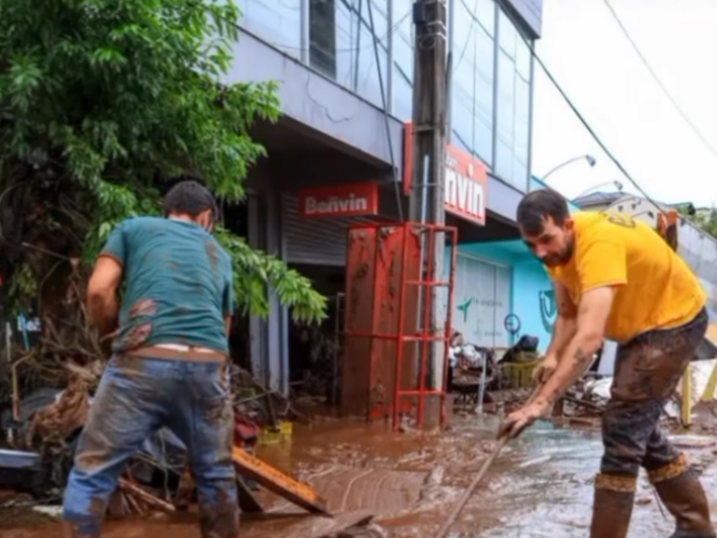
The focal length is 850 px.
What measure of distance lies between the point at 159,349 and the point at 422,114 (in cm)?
724

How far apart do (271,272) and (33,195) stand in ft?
5.15

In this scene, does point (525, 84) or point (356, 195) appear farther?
point (525, 84)

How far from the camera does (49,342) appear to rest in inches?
207

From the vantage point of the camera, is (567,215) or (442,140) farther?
(442,140)

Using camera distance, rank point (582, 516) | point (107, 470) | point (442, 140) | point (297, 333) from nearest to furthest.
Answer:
point (107, 470) < point (582, 516) < point (442, 140) < point (297, 333)

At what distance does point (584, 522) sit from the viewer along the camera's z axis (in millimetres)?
4529

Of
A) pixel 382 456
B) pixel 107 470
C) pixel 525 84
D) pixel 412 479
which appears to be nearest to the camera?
pixel 107 470

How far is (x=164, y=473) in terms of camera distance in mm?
4716

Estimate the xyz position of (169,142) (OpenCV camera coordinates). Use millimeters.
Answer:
(-1214, -813, 5455)

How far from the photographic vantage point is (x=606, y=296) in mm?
3193

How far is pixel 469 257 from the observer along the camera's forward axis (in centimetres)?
1764

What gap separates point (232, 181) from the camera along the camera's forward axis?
582 centimetres

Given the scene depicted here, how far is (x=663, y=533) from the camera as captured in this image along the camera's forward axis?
4.23 metres

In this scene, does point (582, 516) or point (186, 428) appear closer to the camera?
point (186, 428)

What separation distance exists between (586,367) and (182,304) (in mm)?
1616

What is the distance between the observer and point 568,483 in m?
5.77

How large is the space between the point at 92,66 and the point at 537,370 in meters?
2.93

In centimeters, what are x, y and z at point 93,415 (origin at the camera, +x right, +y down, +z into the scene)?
(-99, 55, 319)

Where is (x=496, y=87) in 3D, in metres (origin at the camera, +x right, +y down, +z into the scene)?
(2.32, -3.04, 14.25)

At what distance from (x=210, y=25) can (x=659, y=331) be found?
11.7ft

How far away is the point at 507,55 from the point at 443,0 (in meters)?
5.13

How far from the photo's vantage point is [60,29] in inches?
191
